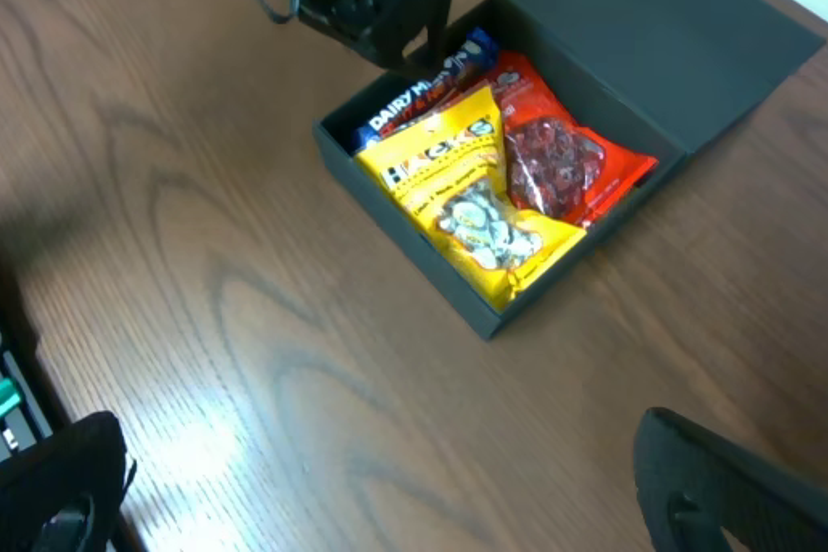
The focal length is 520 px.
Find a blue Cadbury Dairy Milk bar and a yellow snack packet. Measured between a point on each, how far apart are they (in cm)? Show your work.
Blue Cadbury Dairy Milk bar: at (475, 60), depth: about 41.1 cm
Yellow snack packet: at (434, 164), depth: about 37.6 cm
Difference across the image: about 9.6 cm
Depth difference = 41.1 - 37.6 = 3.5 cm
Distance = sqrt(difference across the image^2 + depth difference^2) = sqrt(9.6^2 + 3.5^2) = 10.2 cm
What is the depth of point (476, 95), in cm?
38.4
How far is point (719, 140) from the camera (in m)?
0.447
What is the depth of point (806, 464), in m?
0.361
